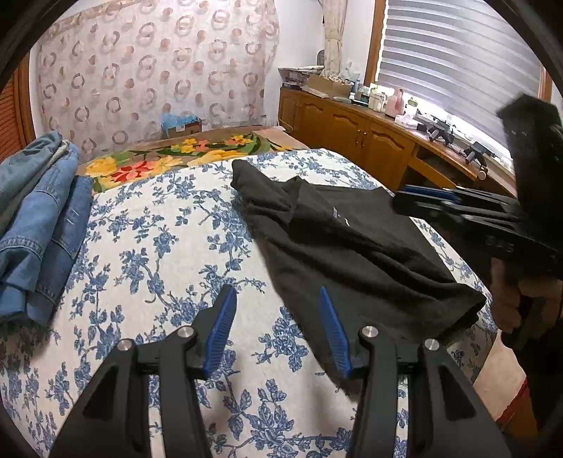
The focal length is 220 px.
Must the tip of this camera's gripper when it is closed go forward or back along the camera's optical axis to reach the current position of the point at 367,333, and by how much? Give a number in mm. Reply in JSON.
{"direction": "back", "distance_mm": 58}

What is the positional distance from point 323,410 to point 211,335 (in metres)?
0.114

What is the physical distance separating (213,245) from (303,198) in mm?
106

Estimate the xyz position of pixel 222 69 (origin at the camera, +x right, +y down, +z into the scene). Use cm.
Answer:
(-50.7, -146.7, 147.9)

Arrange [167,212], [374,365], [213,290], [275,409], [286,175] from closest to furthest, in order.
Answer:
[374,365] < [275,409] < [213,290] < [167,212] < [286,175]

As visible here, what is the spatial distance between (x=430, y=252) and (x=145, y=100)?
2090mm

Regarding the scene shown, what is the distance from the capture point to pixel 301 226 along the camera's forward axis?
20.1 cm

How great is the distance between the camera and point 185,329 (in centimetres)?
7.4

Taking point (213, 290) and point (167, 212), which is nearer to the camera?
point (213, 290)

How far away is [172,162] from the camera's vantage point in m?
0.943

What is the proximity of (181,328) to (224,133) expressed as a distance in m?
1.380

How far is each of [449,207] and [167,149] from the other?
1277 mm

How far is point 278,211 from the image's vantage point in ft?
0.708

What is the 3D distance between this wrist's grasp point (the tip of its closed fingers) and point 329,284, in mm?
70

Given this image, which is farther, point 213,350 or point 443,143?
point 443,143

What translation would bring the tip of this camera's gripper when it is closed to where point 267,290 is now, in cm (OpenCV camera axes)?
(-1.0, 1.6, 5.9)

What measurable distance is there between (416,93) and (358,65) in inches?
24.63

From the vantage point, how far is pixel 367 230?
0.232 meters

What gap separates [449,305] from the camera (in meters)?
0.159

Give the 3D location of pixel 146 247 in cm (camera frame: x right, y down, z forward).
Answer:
(-14.8, 1.5, 20.8)

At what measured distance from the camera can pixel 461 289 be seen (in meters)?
0.160

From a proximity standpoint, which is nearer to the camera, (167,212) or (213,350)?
(213,350)

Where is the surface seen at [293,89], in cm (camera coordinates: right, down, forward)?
(13.2, -138.9, 175.1)

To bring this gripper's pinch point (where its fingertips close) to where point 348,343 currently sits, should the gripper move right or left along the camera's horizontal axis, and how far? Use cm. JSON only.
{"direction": "right", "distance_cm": 2.6}

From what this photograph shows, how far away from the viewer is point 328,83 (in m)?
1.414

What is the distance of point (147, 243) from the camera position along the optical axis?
21.2 cm

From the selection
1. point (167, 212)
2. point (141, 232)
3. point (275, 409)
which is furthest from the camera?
point (167, 212)
